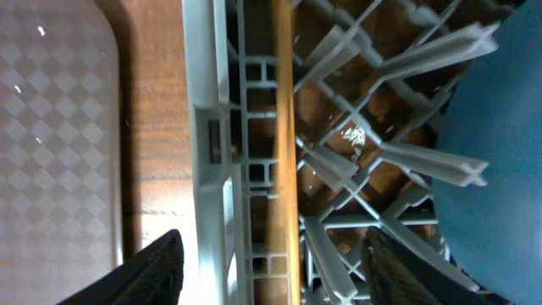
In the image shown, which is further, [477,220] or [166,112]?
[166,112]

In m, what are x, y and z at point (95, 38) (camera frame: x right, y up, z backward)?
(-0.120, 0.078, -0.188)

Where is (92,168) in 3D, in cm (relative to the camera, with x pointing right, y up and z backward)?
(-12.8, -1.2, -19.9)

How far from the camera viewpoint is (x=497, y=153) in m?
0.117

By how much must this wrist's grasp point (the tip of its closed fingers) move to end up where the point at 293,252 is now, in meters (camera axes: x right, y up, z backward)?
(0.017, -0.035, -0.095)

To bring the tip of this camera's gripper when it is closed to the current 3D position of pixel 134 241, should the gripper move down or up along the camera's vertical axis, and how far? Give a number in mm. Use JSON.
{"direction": "down", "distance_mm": 35}

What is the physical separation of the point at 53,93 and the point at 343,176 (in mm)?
206

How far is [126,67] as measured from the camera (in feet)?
0.635

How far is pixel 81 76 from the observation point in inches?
7.52

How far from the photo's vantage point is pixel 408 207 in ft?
0.659

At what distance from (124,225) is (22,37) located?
0.486ft

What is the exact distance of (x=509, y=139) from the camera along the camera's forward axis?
113 mm

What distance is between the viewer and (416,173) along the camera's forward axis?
186mm

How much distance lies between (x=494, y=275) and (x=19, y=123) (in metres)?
0.309

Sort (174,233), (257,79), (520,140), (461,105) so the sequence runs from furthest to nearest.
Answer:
1. (257,79)
2. (461,105)
3. (520,140)
4. (174,233)

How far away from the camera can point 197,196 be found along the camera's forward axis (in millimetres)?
103

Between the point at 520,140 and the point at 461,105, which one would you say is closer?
the point at 520,140

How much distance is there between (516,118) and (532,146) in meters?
0.012

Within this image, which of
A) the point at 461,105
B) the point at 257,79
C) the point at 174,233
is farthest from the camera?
the point at 257,79

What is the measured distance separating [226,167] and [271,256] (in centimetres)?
10.0

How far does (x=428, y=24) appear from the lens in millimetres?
175

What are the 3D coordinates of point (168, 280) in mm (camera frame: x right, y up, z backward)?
(-30, -39, -82)

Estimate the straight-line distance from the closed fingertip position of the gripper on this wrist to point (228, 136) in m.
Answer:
0.061

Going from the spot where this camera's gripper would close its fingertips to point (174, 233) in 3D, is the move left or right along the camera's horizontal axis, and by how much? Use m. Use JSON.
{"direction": "left", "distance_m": 0.030}

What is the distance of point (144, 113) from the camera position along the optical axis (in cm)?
19.8

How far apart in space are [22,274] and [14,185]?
0.069 metres

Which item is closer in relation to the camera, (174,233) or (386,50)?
(174,233)
